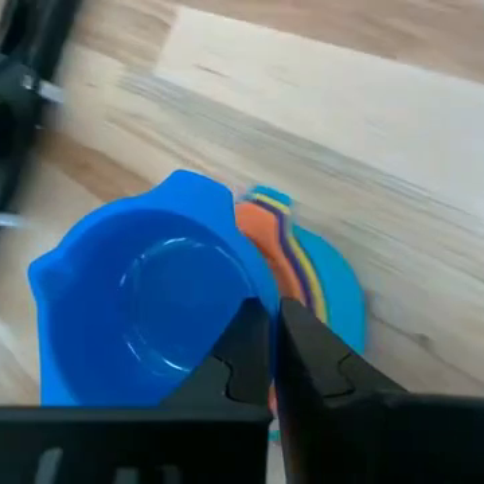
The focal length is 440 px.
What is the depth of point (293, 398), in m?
0.076
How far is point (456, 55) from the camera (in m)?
0.170
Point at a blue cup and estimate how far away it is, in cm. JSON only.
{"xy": [152, 270], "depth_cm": 13.2}
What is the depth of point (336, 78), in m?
0.198
